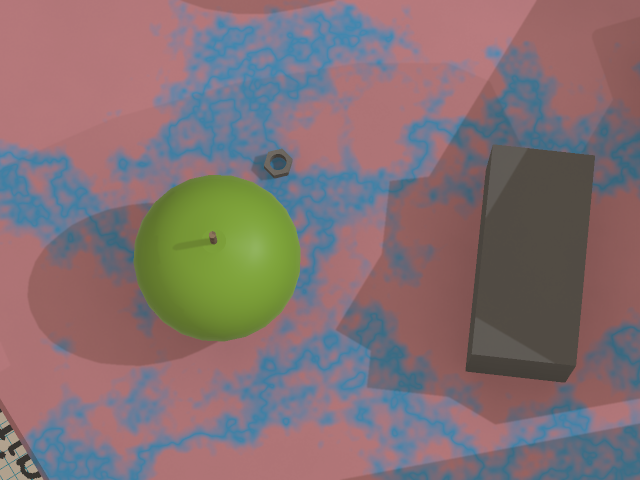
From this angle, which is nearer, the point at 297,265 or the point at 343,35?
the point at 297,265

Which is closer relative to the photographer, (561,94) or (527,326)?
(527,326)

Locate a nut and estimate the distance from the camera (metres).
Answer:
(275,155), 0.864 metres

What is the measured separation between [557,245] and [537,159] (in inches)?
1.29

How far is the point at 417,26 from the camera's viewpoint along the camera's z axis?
34.58 inches

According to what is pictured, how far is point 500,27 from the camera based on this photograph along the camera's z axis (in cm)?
87.8

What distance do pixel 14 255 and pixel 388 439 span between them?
6.21 inches

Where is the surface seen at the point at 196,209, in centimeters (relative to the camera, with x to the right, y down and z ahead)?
(-4.4, -1.1, 80.7)

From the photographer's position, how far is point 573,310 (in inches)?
32.07

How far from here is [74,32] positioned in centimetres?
87.8

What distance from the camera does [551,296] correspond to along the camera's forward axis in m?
0.82

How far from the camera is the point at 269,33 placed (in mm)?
878

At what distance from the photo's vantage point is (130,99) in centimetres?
87.2

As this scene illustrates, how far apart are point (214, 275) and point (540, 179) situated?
0.410 ft

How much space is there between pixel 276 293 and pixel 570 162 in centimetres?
11.8

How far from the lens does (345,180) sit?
0.86m

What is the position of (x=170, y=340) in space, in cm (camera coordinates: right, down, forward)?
(-5.6, 3.8, 85.1)
